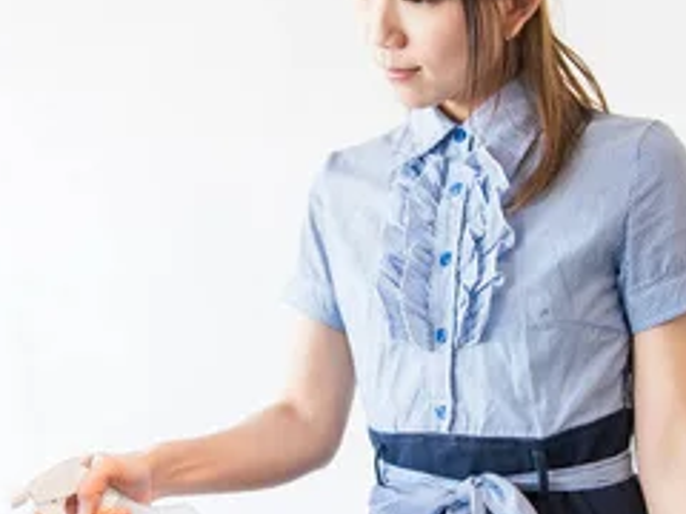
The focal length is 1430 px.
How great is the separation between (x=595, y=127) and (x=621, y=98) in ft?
3.08

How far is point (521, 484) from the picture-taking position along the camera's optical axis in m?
1.18

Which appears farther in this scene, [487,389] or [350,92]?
[350,92]

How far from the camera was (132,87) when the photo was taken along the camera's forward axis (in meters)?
2.60

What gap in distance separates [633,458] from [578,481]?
0.14 m

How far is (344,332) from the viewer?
4.60 feet

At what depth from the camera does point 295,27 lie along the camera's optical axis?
2.43 m

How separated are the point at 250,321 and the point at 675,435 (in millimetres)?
1371

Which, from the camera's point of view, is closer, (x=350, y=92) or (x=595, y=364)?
(x=595, y=364)

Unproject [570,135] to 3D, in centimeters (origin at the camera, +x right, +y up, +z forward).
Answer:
(20, 10, 124)

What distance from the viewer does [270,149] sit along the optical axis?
2.44 metres

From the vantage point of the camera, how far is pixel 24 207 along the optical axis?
8.97 ft

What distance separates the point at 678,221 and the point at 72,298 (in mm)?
1679

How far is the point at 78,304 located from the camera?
8.75ft

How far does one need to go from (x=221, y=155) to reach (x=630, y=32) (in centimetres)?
75

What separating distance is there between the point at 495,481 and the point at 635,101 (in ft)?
3.56

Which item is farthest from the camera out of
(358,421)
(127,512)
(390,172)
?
(358,421)

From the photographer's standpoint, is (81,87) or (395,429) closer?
(395,429)

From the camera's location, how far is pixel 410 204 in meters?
1.29

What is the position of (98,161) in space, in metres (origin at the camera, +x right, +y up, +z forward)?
(-0.45, 0.18, 2.63)

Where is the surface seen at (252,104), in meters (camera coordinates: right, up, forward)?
(-0.15, 0.26, 2.46)

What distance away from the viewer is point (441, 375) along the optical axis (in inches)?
48.3

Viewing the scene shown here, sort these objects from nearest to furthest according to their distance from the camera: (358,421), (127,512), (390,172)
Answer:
(127,512) → (390,172) → (358,421)
